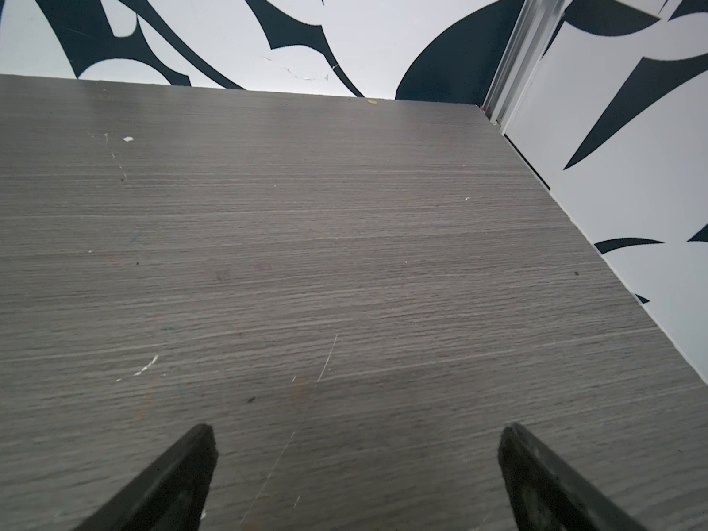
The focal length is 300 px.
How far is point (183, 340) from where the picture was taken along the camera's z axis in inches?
6.51

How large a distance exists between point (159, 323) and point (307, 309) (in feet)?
0.269

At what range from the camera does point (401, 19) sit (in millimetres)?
359

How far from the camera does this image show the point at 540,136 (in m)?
0.384

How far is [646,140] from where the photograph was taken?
269 mm

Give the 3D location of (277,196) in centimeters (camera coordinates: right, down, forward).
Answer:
(-6.3, -5.3, 24.8)

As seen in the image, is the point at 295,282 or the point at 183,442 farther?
the point at 295,282

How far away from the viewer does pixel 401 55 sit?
0.385m

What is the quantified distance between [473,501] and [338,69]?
42.7cm

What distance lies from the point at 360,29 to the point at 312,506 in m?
0.431

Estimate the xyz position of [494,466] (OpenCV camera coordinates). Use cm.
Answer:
(6.9, 9.3, 14.4)

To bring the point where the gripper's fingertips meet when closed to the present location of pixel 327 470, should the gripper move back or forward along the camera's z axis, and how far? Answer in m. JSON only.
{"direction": "forward", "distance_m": 0.042}

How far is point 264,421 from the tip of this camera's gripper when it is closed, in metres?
0.071

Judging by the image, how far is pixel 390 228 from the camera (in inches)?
9.50

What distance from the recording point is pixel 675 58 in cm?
24.7

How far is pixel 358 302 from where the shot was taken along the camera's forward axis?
19.3 cm

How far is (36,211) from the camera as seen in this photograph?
21.0 cm

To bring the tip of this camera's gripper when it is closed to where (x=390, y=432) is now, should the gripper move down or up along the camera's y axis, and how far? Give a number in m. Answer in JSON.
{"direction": "down", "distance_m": 0.027}

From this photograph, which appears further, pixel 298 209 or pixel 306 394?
pixel 298 209

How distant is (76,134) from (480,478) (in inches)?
15.27

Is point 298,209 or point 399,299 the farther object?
point 298,209

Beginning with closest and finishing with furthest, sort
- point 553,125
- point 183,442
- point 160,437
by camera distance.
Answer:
point 183,442
point 160,437
point 553,125

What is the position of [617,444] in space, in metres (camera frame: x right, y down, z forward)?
(0.143, 0.091, 0.157)

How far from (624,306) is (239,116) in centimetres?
38.5

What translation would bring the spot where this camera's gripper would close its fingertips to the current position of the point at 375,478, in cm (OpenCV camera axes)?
(0.9, 4.0, 4.2)

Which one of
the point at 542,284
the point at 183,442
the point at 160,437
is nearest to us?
the point at 183,442

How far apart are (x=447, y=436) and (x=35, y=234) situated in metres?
0.278
